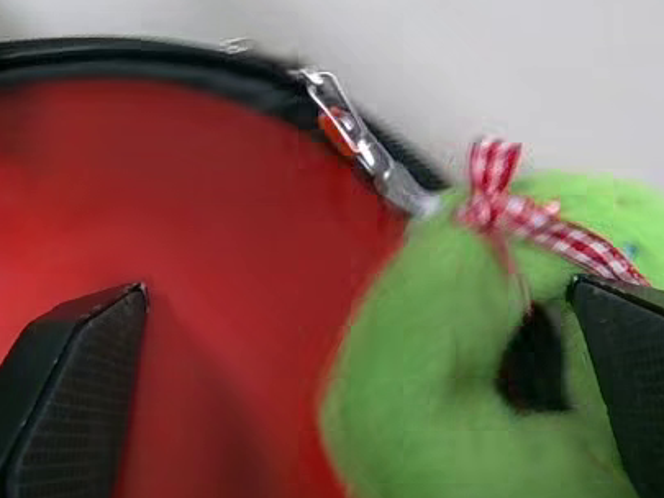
A string stretched from the surface at (656, 462) to the surface at (313, 118) would measure 8 centimeters.
A string stretched from the surface at (595, 351) to the surface at (117, 328) would measure 7 centimeters.
A string stretched from the surface at (448, 443) to the surface at (613, 330) would measure 3 centimeters.
The surface at (117, 328) appears at a camera distance of 9 centimeters.
The depth of the surface at (595, 351) is 10 centimeters.
Comparing how far the surface at (448, 443) and the surface at (313, 118) are from the camera, the farther is the surface at (313, 118).
